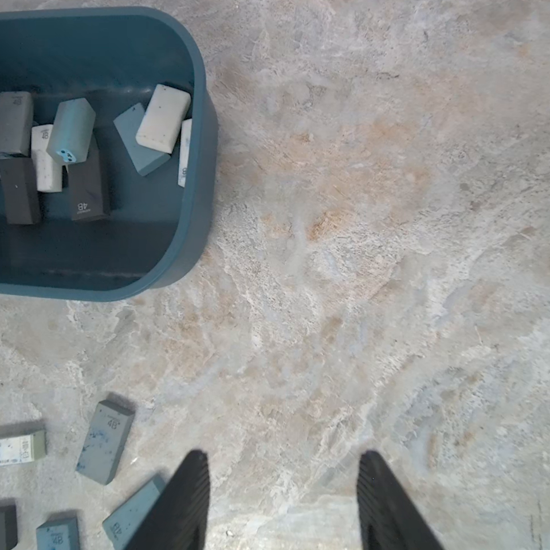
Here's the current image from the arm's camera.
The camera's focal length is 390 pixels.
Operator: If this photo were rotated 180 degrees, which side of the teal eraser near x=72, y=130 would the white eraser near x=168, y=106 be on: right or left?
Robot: left
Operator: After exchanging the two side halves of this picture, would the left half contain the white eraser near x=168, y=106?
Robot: no
